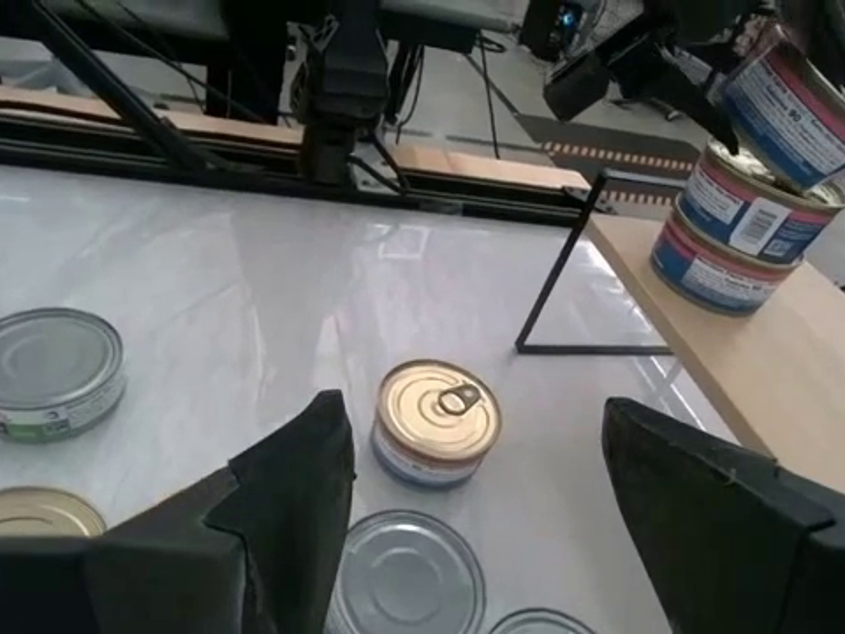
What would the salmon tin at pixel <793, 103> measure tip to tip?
~3.0 inches.

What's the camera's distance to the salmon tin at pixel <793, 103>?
~11.3 inches.

